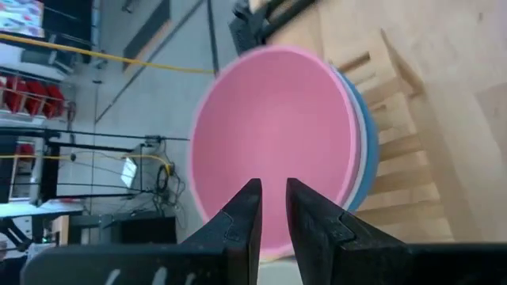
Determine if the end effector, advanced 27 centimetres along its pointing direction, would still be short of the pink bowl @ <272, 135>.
No.
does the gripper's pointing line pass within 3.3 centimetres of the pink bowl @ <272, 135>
Yes.
